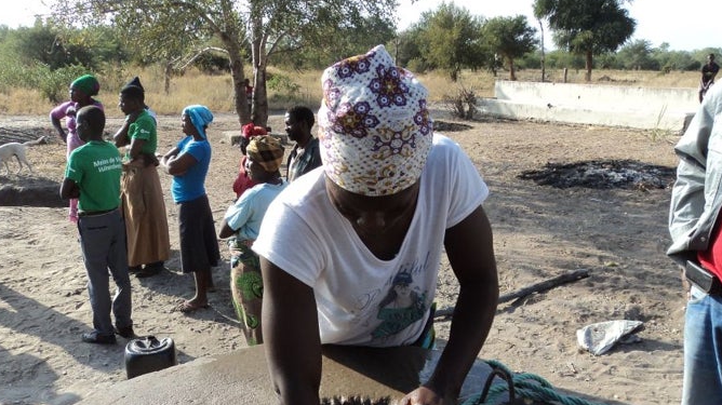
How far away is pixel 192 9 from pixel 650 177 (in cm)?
681

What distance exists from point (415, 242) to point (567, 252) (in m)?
4.80

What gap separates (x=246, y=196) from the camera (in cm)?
350

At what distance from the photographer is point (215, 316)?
468 cm

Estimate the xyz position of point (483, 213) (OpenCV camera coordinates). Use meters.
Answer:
(0.31, 0.03, 1.56)

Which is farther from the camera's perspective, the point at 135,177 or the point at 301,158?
the point at 135,177

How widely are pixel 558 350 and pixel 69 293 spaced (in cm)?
381

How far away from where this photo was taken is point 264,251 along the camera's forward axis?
1.39 m

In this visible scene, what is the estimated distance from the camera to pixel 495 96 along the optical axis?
24160mm

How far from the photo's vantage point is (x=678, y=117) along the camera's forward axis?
15.2m

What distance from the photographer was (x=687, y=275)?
204 centimetres

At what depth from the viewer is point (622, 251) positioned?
595 cm

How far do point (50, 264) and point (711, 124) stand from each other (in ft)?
18.0

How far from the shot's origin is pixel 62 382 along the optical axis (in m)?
3.75

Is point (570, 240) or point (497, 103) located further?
point (497, 103)

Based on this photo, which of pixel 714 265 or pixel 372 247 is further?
pixel 714 265

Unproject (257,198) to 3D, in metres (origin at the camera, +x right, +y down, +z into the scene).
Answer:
(-0.58, -0.02, 3.47)

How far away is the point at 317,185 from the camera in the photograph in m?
1.41

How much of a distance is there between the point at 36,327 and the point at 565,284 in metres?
4.06

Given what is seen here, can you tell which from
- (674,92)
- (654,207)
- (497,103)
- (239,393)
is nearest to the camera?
(239,393)

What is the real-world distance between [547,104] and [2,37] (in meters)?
46.3

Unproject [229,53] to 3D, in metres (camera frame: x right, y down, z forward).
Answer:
(-1.97, -2.24, 9.36)

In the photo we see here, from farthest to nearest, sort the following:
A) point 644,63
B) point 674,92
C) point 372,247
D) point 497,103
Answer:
1. point 644,63
2. point 497,103
3. point 674,92
4. point 372,247
